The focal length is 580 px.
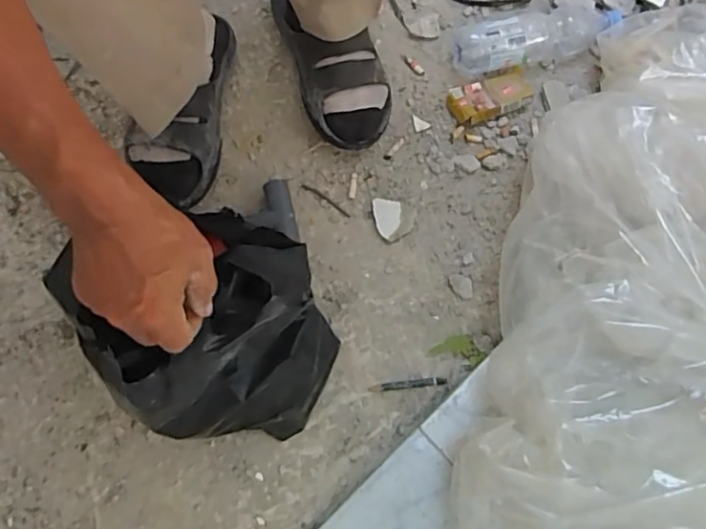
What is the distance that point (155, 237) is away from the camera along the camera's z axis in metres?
0.40

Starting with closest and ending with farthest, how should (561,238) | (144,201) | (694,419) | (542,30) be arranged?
1. (144,201)
2. (694,419)
3. (561,238)
4. (542,30)

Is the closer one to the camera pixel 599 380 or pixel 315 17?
pixel 599 380

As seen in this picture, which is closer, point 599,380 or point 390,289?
point 599,380

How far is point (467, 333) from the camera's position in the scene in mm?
681

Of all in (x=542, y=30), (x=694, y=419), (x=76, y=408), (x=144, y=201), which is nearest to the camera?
(x=144, y=201)

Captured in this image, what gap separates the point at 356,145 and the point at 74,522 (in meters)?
0.52

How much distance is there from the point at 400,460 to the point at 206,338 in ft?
0.82

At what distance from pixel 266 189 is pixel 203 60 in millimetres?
172

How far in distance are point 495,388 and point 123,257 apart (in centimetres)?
38.0

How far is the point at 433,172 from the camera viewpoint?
0.75 meters

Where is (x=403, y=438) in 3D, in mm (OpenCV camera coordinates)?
(56, 187, 643)

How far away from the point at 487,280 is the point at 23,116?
519 mm

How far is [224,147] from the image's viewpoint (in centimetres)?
76.6

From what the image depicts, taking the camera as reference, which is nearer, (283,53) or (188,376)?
(188,376)

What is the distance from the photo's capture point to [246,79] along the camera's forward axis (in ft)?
2.65

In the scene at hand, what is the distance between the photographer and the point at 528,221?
61.8 cm

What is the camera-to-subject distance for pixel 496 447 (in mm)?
515

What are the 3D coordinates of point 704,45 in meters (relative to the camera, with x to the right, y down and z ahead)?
(0.404, -0.253, 0.640)

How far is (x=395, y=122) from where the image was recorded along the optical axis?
0.78 meters

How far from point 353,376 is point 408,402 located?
0.07 metres

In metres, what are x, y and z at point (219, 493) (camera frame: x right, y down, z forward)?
(-0.139, 0.238, 0.631)

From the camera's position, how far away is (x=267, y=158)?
0.76 m
